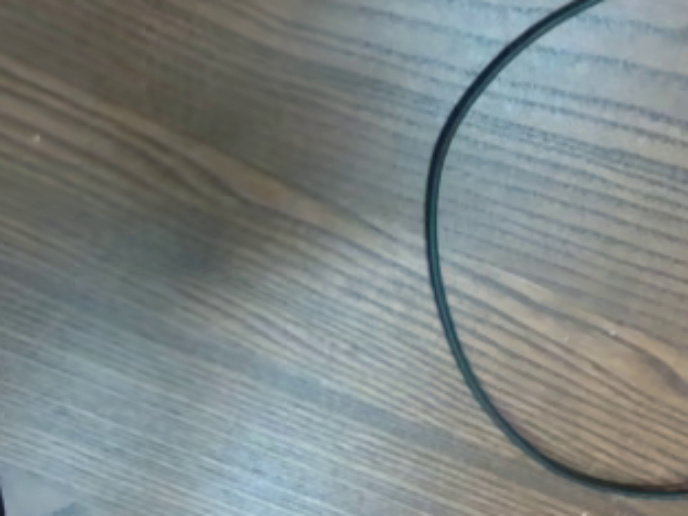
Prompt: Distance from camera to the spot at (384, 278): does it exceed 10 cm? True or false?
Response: true

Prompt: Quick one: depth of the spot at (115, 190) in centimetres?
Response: 26 cm

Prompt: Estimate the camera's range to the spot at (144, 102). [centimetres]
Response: 25 cm

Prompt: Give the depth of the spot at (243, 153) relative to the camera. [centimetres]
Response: 26 cm

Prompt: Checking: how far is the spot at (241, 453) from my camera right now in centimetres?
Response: 30 cm

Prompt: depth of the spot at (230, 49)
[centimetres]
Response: 25 cm

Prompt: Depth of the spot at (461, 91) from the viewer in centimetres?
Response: 26 cm

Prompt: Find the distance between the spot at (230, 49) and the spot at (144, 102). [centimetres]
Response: 4 cm

